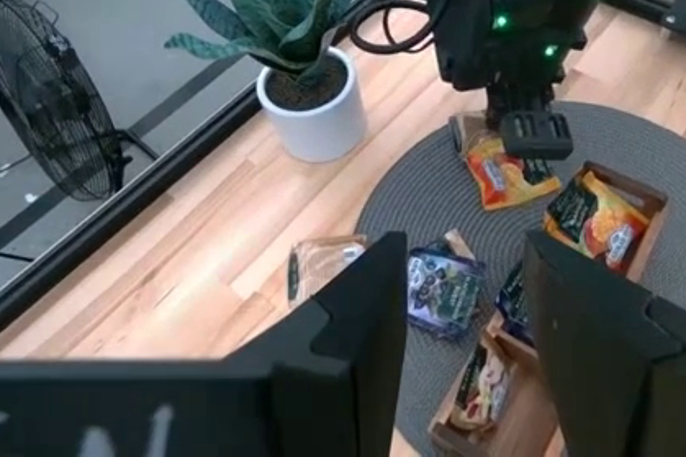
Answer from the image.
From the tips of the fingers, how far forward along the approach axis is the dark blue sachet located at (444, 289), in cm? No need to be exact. 28
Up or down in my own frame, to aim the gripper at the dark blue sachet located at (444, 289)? down
